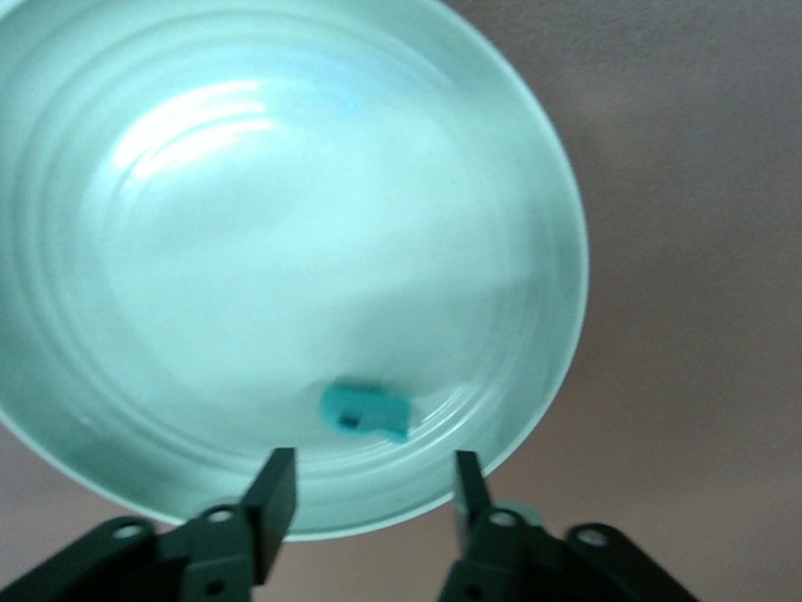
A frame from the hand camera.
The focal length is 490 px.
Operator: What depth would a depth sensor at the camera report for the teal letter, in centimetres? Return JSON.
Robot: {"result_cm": 18.4}
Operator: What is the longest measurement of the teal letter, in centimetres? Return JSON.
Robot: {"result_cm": 3.4}
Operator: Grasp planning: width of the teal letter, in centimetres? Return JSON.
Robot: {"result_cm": 1.9}
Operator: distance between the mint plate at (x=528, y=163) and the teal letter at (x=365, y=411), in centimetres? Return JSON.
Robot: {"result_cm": 10.5}
